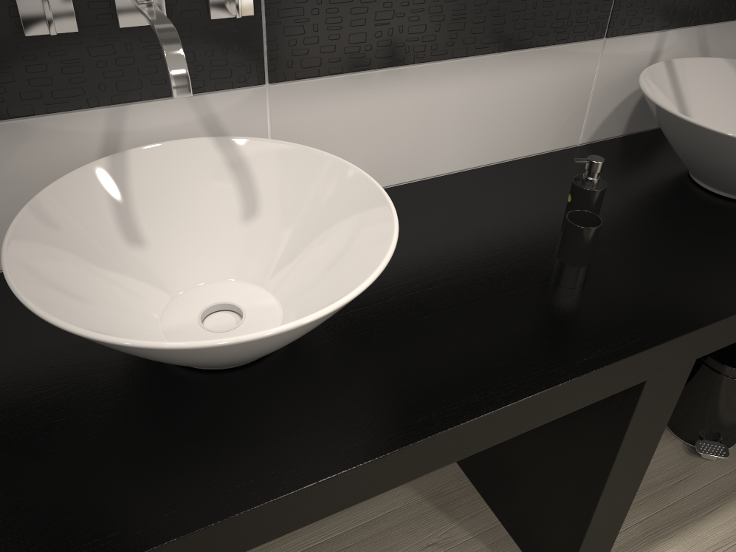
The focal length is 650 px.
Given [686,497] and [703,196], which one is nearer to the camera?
[703,196]

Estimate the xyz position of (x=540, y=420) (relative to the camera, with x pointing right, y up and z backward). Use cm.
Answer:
(28, -23, -105)

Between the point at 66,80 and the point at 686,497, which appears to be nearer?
the point at 66,80

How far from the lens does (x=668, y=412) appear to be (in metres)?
1.29

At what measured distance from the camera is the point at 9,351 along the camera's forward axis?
1.03 m

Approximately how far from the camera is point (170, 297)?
43.7 inches

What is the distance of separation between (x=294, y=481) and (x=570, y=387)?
0.46m

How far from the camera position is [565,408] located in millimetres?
1067

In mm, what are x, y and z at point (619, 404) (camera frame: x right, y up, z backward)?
(474, -242, -1241)

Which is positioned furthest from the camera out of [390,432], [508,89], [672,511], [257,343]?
[672,511]

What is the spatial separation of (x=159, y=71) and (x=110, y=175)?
0.20 meters

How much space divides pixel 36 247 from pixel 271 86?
523 millimetres

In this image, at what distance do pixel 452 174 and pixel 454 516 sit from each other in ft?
3.02

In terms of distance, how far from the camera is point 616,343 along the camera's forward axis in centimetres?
110

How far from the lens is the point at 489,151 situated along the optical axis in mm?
1589

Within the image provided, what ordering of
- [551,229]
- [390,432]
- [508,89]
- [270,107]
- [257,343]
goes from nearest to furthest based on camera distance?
[257,343] → [390,432] → [270,107] → [551,229] → [508,89]

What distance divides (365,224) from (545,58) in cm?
76

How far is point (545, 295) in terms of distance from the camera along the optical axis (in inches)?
47.1

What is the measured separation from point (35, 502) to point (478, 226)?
0.94 metres

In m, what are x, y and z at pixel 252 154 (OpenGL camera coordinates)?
(-0.21, 0.22, -1.18)

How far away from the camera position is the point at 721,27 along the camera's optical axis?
1729 mm

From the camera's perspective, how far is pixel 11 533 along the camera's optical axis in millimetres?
787

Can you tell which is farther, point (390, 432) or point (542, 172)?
point (542, 172)
